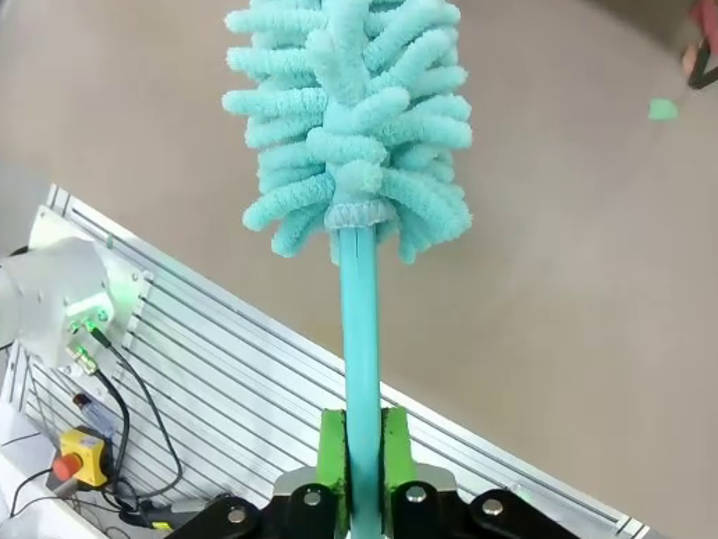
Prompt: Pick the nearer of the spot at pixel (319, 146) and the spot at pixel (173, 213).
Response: the spot at pixel (319, 146)

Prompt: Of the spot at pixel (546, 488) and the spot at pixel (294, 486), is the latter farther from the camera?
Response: no

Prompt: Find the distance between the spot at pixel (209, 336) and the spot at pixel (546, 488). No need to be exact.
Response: 50 cm

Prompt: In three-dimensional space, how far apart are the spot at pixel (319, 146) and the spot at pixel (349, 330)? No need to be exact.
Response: 4 cm

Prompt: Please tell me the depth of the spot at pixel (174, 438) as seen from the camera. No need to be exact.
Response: 70 cm

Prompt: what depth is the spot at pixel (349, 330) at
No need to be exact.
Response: 12 cm

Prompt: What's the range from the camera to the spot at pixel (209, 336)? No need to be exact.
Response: 66 cm

